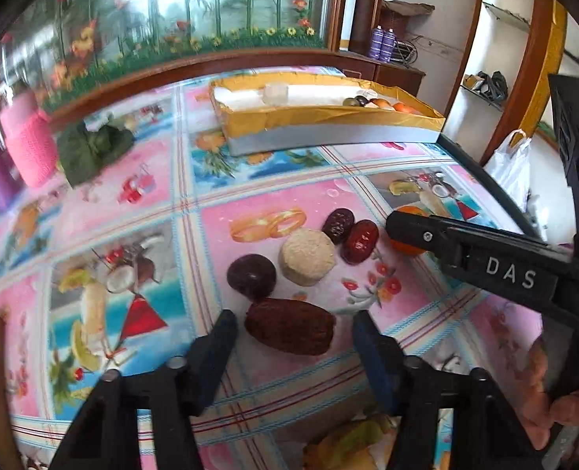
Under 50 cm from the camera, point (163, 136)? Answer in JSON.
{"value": true}
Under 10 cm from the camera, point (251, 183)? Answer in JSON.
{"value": false}
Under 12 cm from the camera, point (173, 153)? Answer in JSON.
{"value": false}
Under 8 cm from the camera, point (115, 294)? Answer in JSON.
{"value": false}
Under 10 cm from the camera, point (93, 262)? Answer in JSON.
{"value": false}
